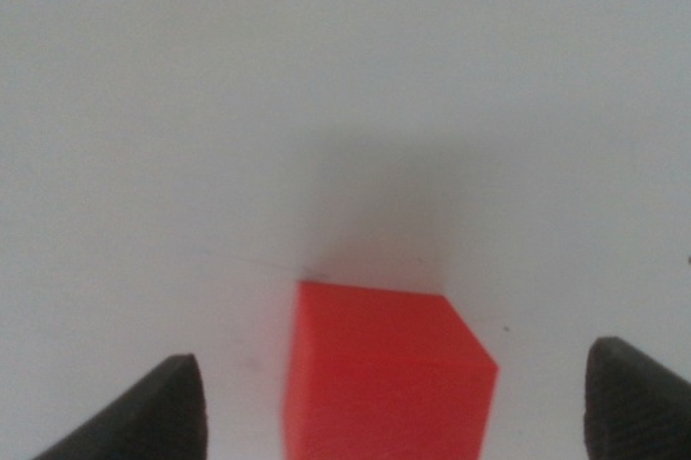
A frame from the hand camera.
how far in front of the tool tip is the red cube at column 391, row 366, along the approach approx. 0.014 metres
